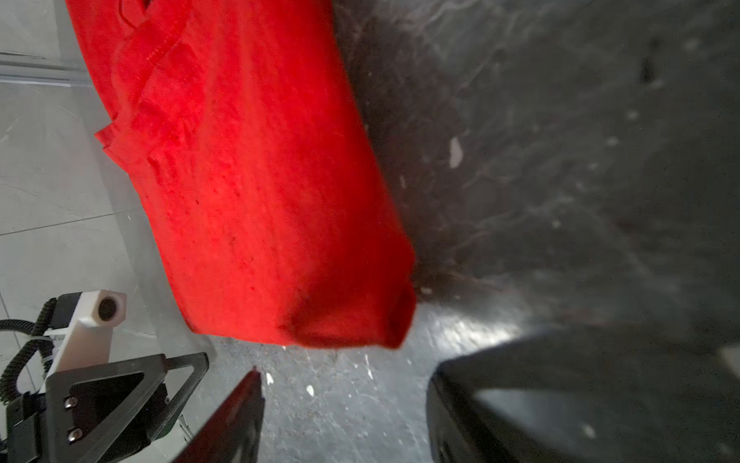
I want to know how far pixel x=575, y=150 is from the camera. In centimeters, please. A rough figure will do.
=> 6 centimeters
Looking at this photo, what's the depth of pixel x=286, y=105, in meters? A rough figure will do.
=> 0.08 meters
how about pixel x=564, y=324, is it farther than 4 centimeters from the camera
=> Yes
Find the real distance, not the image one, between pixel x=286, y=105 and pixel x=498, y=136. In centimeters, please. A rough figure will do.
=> 6 centimeters
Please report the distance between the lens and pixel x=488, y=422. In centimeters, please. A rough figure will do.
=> 9 centimeters
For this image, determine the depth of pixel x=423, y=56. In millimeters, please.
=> 73 millimeters
